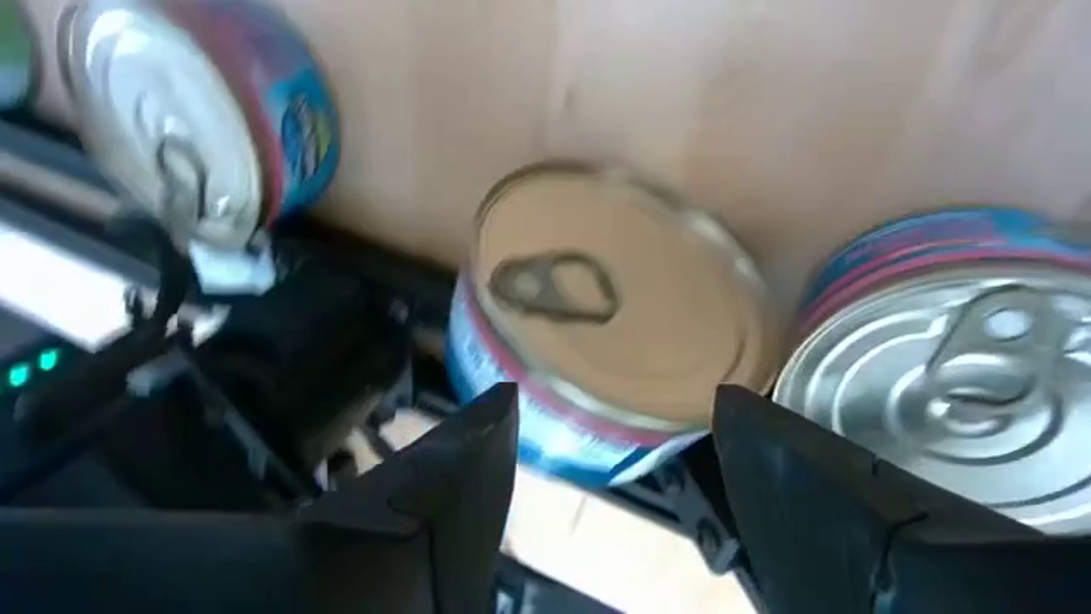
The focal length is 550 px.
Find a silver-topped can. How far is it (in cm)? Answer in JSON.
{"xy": [202, 101], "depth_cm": 16.7}
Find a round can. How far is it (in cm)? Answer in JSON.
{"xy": [938, 367], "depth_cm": 13.2}
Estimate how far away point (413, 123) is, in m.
0.19
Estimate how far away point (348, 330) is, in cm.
19.8
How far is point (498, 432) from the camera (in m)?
0.09
